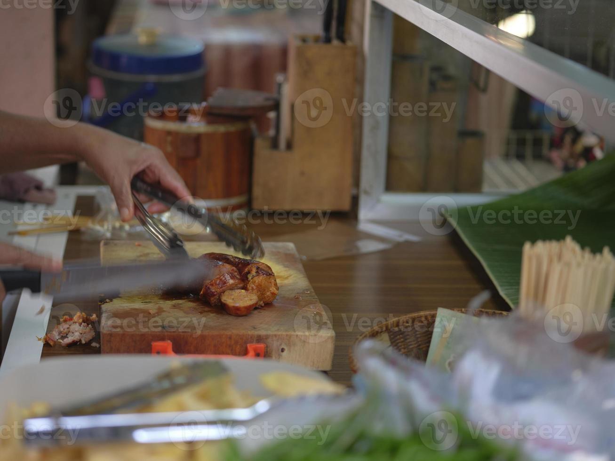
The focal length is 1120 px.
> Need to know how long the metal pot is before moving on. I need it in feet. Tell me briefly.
The span of the metal pot along its longest direction is 0.8 ft.
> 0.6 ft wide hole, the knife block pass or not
yes
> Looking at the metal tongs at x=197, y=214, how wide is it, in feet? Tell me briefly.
To grasp the metal tongs at x=197, y=214, the gripper must open about 0.2 ft.
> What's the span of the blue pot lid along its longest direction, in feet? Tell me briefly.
Tip to tip, the blue pot lid measures about 0.7 ft.
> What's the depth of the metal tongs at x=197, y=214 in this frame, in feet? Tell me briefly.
From the viewpoint of this photo, the metal tongs at x=197, y=214 is 4.1 ft away.
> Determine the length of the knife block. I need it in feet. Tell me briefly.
Measured end to end, the knife block is approximately 0.8 ft.
